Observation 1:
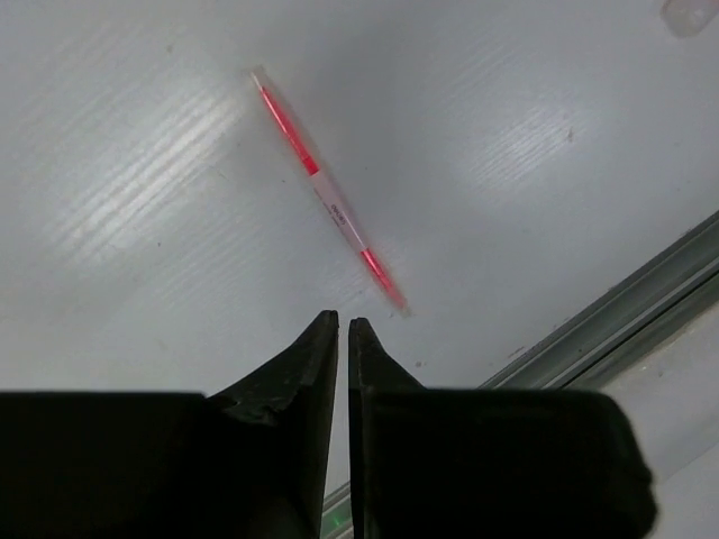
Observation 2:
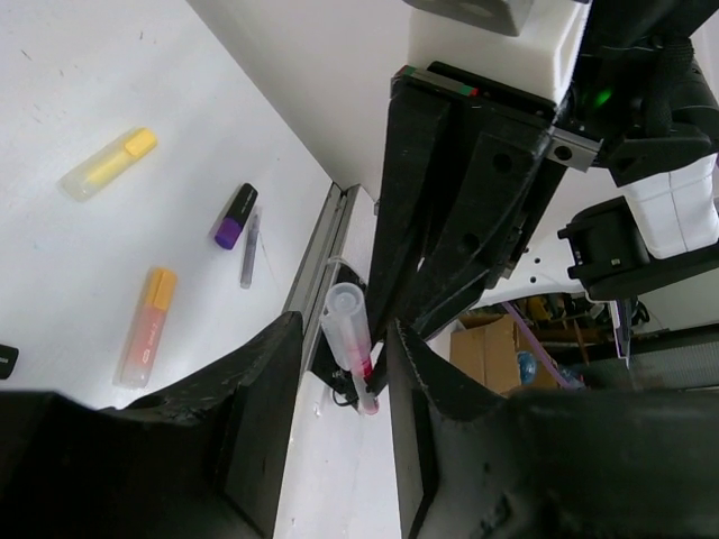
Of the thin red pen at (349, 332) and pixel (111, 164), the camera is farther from pixel (111, 164).
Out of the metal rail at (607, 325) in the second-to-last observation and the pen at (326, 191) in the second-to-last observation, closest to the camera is the pen.
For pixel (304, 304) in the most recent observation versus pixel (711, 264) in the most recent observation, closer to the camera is pixel (711, 264) in the most recent observation.
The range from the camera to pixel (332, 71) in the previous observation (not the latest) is 20.7 centimetres.
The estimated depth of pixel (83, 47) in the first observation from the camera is 18.4 centimetres.
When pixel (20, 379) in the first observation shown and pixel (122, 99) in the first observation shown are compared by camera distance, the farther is pixel (20, 379) in the first observation shown.
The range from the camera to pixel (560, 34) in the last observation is 13.4 centimetres.
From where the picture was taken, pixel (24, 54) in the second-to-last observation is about 18.1 centimetres away.
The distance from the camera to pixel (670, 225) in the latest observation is 35.7 centimetres.
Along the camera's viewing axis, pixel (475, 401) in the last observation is 7.6 centimetres out.
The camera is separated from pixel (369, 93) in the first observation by 21.4 centimetres.
